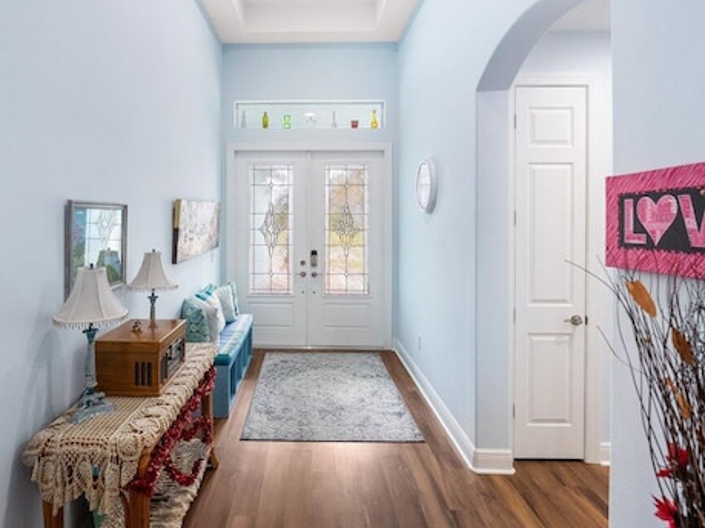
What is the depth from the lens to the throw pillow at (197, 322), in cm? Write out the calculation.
Edges: (189, 296), (202, 342)
Physical size across the view: about 36.3 cm
Size in pixels = sqrt((202 - 189)^2 + (342 - 296)^2) = 48 px
Focal length: about 440 px
Depth = focal length * physical size / size in pixels = 440 * 36.3 / 48 = 332.7 cm
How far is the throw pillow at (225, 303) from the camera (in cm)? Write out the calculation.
Edges: (222, 285), (234, 320)
Physical size across the view: about 37.0 cm
Size in pixels = sqrt((234 - 222)^2 + (320 - 285)^2) = 37 px
Depth = focal length * physical size / size in pixels = 440 * 37.0 / 37 = 440.0 cm
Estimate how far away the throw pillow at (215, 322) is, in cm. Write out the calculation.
Edges: (210, 296), (217, 343)
Physical size across the view: about 38.2 cm
Size in pixels = sqrt((217 - 210)^2 + (343 - 296)^2) = 48 px
Depth = focal length * physical size / size in pixels = 440 * 38.2 / 48 = 350.2 cm
